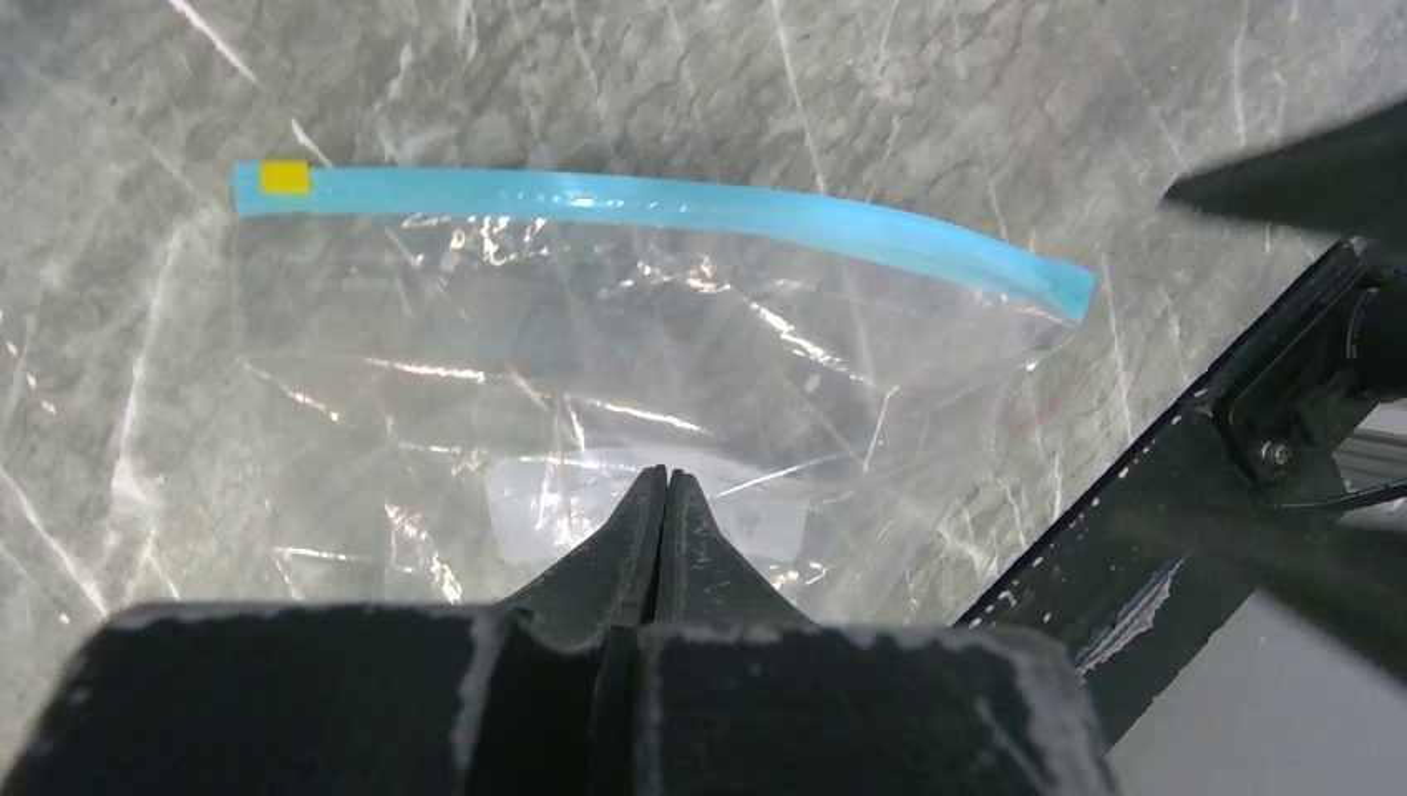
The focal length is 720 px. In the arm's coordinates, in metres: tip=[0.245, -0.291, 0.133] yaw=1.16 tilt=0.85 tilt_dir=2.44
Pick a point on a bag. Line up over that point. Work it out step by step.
Bag: at (530, 332)
Where the gripper would land: (585, 423)
Offset right in the picture ≈ -0.020 m
Offset up in the picture ≈ 0.033 m
Picture right, in the arm's axes = (cos(yaw), sin(yaw)) = (cos(1.16), sin(1.16)) = (0.399, 0.917)
Picture up, in the arm's axes = (-sin(yaw), cos(yaw)) = (-0.917, 0.399)
Move = offset right × picture right + offset up × picture up = -0.020 × (0.399, 0.917) + 0.033 × (-0.917, 0.399) = (-0.038, -0.005) m
Target = tip + move = (0.245, -0.291) + (-0.038, -0.005) = (0.207, -0.296) m
Length of the move = √((-0.038)² + (-0.005)²) = 0.038 m
Lined up already (within 0.02 m)? 0.038 ≥ 0.02, so no
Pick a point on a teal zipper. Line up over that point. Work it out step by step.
Teal zipper: at (896, 239)
Where the gripper would land: (585, 423)
Offset right in the picture ≈ 0.087 m
Offset up in the picture ≈ 0.062 m
Picture right, in the arm's axes = (cos(yaw), sin(yaw)) = (cos(1.16), sin(1.16)) = (0.399, 0.917)
Picture up, in the arm's axes = (-sin(yaw), cos(yaw)) = (-0.917, 0.399)
Move = offset right × picture right + offset up × picture up = 0.087 × (0.399, 0.917) + 0.062 × (-0.917, 0.399) = (-0.022, 0.105) m
Target = tip + move = (0.245, -0.291) + (-0.022, 0.105) = (0.223, -0.186) m
Length of the move = √((-0.022)² + 0.105²) = 0.107 m
Lined up already (within 0.02 m)? 0.107 ≥ 0.02, so no
